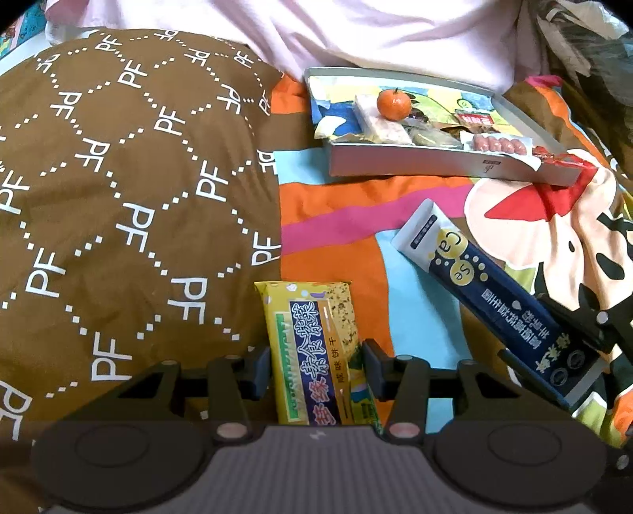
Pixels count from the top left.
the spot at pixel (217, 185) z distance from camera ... 221 millimetres
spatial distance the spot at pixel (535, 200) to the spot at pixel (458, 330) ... 202 millimetres
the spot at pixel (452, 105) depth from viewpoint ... 381 millimetres
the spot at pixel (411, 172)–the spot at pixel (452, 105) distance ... 254 millimetres
